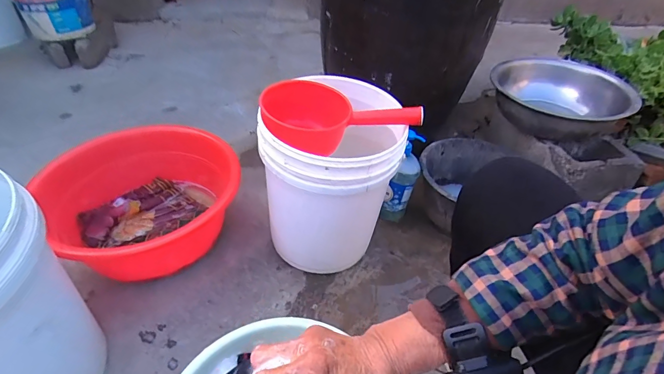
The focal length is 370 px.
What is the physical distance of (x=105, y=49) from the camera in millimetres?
1728

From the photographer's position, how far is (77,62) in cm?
161.9

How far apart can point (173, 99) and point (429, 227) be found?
1.080m

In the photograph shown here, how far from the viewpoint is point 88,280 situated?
0.839 meters

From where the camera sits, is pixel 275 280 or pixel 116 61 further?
pixel 116 61

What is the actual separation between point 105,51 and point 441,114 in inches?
61.49

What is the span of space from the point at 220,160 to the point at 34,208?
1.550 ft

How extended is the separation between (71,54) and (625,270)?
200.5 centimetres

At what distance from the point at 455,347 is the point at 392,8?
0.778m

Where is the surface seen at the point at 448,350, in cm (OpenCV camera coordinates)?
(10.3, 14.5, 33.1)

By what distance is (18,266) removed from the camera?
1.516ft

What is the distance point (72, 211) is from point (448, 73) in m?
1.049

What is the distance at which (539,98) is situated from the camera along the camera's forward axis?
43.59 inches

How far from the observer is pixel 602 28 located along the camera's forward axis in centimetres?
117.7

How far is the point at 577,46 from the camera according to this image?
1.230 metres

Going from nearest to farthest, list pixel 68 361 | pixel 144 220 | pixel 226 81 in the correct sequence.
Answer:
1. pixel 68 361
2. pixel 144 220
3. pixel 226 81

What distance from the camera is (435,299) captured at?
13.95 inches

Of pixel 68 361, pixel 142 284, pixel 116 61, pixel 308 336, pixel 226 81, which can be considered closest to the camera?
pixel 308 336

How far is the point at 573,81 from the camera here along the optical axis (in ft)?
3.465

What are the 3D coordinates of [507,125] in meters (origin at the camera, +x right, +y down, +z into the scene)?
(0.495, -0.172, 1.048)

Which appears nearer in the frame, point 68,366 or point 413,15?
point 68,366

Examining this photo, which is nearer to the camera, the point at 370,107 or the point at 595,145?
the point at 370,107

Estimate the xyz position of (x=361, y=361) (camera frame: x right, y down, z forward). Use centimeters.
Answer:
(2.6, 15.4, 32.8)
